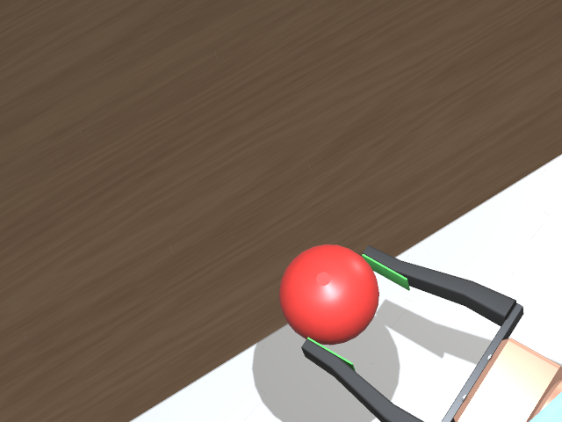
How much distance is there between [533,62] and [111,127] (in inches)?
24.33

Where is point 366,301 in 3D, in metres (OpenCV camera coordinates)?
(0.061, 0.065, 1.383)

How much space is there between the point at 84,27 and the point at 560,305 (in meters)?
1.304

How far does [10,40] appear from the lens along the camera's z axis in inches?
111.49

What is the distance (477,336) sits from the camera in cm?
169.0

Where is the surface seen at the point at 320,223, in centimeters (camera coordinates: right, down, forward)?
(5.4, 1.8, 267.3)

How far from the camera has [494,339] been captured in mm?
1374

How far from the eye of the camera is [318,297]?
1.374m

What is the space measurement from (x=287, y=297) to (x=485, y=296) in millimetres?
141

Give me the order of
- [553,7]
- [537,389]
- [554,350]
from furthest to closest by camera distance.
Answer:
[553,7] → [554,350] → [537,389]

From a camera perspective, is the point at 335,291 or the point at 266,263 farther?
the point at 266,263

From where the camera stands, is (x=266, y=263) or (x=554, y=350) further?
(x=266, y=263)

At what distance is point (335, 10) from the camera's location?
2.865 metres

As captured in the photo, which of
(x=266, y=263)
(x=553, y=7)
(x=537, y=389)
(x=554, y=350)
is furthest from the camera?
(x=553, y=7)

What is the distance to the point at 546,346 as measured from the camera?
1686 mm

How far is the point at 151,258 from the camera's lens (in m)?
2.642

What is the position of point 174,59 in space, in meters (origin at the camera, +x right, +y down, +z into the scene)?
(-0.155, -0.220, 2.816)

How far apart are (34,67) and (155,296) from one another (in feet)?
1.383

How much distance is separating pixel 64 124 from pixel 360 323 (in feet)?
4.693

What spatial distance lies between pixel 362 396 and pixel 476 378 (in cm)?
8.1

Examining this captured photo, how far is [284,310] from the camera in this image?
4.574 ft

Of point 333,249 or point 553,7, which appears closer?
point 333,249

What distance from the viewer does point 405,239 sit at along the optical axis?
2661 millimetres
